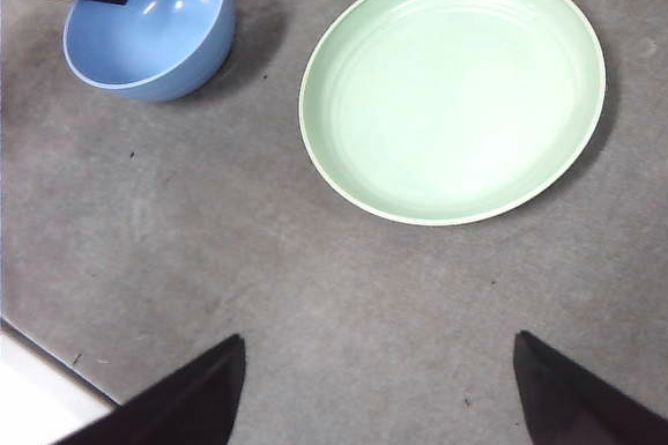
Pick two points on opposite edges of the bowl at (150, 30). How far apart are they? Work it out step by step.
True span ≈ 13.5 cm
Edge pixels: (65, 25), (235, 25)
Span in pixels = 235 − 65 = 170 px
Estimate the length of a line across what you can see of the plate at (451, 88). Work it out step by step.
True span ≈ 20.0 cm
Edge pixels: (298, 94), (605, 94)
Span in pixels = 605 − 298 = 307 px
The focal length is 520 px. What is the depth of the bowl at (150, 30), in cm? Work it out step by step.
Distance = focal length × true span / span in pixels = 520 × 13.5 / 170 = 41.3 cm
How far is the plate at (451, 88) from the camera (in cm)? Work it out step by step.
Distance = focal length × true span / span in pixels = 520 × 20.0 / 307 = 33.9 cm
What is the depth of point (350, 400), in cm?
31.0
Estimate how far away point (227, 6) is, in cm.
38.9
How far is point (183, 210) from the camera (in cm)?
38.5
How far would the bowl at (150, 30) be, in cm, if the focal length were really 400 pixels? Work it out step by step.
Distance = focal length × true span / span in pixels = 400 × 13.5 / 170 = 31.8 cm
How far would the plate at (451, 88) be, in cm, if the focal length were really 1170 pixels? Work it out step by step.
Distance = focal length × true span / span in pixels = 1170 × 20.0 / 307 = 76.2 cm
